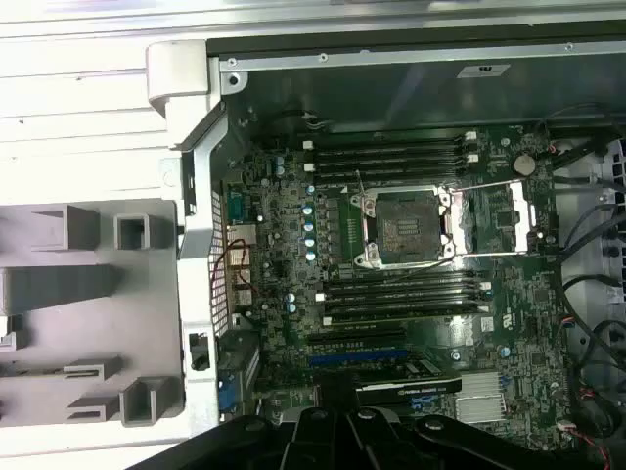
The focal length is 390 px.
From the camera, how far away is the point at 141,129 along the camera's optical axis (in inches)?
14.88

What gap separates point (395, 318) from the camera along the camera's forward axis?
356 millimetres

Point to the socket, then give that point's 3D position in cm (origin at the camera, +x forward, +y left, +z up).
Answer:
(406, 227), at (35.8, -8.8, 1.2)

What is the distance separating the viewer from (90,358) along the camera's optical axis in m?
0.361

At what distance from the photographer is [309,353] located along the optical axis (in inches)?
13.95

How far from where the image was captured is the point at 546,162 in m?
0.366

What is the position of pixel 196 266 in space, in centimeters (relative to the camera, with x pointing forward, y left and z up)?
(20.5, 6.1, -1.4)

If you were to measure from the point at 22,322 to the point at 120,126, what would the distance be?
208 millimetres

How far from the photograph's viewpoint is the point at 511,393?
0.357 m

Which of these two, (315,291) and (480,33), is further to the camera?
(315,291)

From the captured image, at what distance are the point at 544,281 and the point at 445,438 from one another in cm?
31.7

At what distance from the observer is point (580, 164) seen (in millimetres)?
382

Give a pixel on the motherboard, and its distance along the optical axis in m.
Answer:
[294,295], 0.356 m

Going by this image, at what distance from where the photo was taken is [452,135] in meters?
0.363

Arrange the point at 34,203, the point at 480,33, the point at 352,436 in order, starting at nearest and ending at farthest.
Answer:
the point at 352,436
the point at 480,33
the point at 34,203

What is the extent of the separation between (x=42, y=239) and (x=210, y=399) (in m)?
0.273

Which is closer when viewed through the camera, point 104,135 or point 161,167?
point 161,167

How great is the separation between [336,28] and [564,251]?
0.990ft

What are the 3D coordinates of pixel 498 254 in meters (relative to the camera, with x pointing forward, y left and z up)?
(0.359, -0.174, -0.012)
